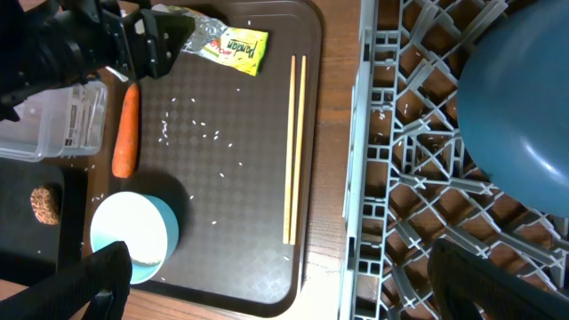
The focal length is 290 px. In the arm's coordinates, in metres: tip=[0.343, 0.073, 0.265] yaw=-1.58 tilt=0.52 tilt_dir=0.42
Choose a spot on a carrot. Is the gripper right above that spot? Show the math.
Carrot: pixel (127, 139)
Where the gripper would land: (333, 195)
Gap right in the image ~ -0.286 m
Gap up in the image ~ 0.073 m
Image right, in the arm's axes = (cos(yaw), sin(yaw)) = (cos(-1.58), sin(-1.58)) = (-0.009, -1.000)
Image up, in the arm's axes = (-sin(yaw), cos(yaw)) = (1.000, -0.009)
Move = gap right * image right + gap up * image up = -0.286 * (-0.009, -1.000) + 0.073 * (1.000, -0.009) = (0.076, 0.285) m
Goal = tip + move = (0.343, 0.073) + (0.076, 0.285) = (0.419, 0.358) m
Distance to move = sqrt(0.076**2 + 0.285**2) = 0.295 m
Lined up (within 0.02 m)? 0.295 >= 0.02, so no
